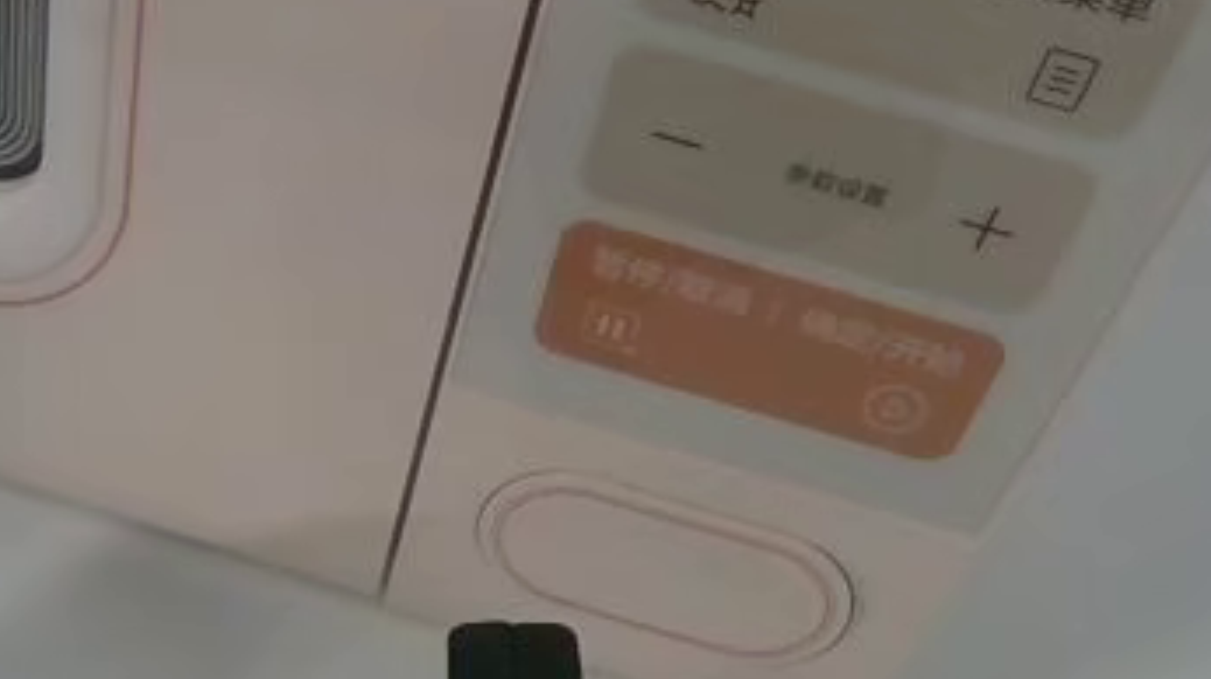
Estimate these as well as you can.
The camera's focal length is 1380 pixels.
<question>Estimate the camera's range to the button at (610, 551). (in centimeters) Answer in a sentence.</question>
<answer>The button at (610, 551) sits about 21.0 centimetres away.</answer>
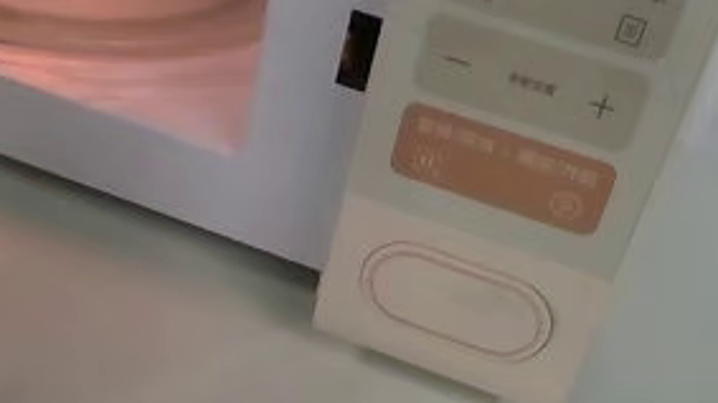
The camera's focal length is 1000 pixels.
<question>Estimate the camera's range to the button at (483, 310). (in centimeters) Answer in a sentence.</question>
<answer>The button at (483, 310) sits about 29.4 centimetres away.</answer>
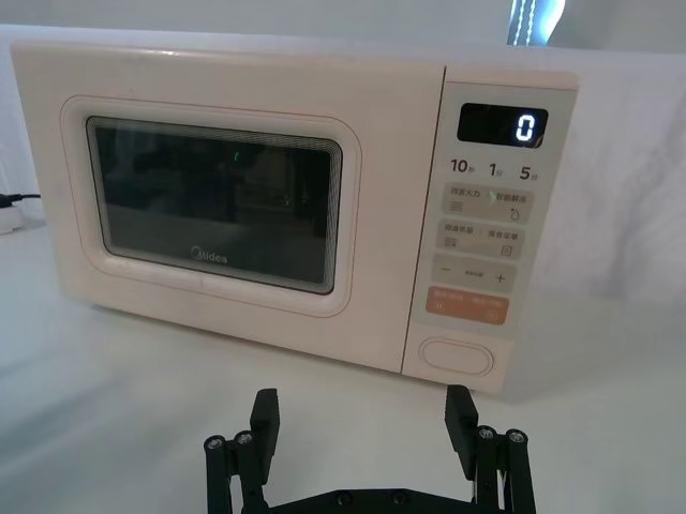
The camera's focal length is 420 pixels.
<question>Estimate the camera's range to the button at (475, 273). (in centimeters) Answer in a sentence.</question>
<answer>The button at (475, 273) sits about 30.9 centimetres away.</answer>
